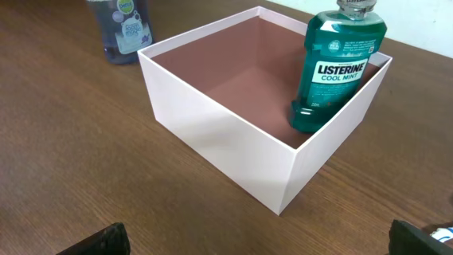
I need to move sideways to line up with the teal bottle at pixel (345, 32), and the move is 8.2 cm right.
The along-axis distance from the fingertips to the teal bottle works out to 17.9 cm.
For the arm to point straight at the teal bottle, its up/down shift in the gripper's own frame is 6.5 cm up.
